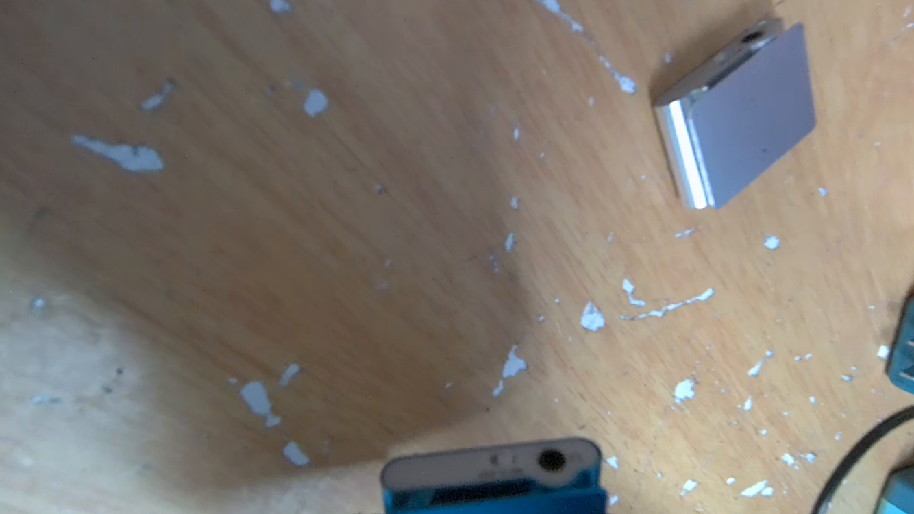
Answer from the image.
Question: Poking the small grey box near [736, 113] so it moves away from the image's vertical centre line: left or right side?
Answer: left

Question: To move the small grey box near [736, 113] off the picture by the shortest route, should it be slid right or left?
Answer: right

